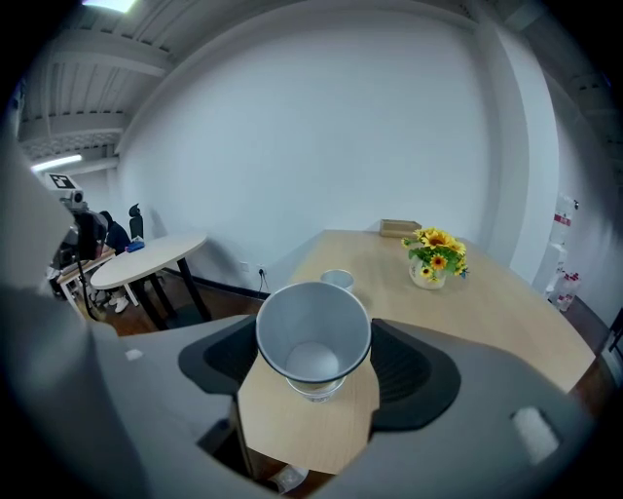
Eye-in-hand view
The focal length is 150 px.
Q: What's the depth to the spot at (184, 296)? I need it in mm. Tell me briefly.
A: Approximately 1420 mm.
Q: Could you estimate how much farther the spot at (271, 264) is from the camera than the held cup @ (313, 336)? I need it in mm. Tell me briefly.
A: About 1117 mm further away.
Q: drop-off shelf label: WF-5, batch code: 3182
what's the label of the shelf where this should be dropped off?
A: the drop-off shelf label is WF-5.
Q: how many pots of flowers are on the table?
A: just one
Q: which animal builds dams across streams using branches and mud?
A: beavers build dams out of branches and mud.
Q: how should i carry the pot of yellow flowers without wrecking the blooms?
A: hold it by the pot
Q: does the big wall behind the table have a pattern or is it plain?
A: it's plain
